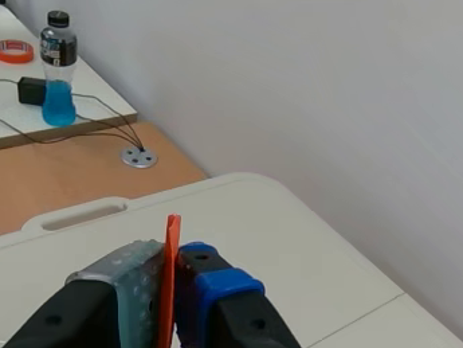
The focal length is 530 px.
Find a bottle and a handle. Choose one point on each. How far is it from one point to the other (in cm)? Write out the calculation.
Bottle: pixel (58, 45), depth ≈ 97.3 cm
Handle: pixel (78, 214), depth ≈ 60.9 cm
Difference in the image plane ≈ 36.8 cm
Depth difference = 97.3 − 60.9 = 36.4 cm
Straight-line distance = √(difference in the image plane² + depth difference²) = √(36.8² + 36.4²) = 51.8 cm
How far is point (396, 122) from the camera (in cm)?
70.0
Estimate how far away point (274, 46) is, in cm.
81.9
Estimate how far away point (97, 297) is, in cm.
9.5
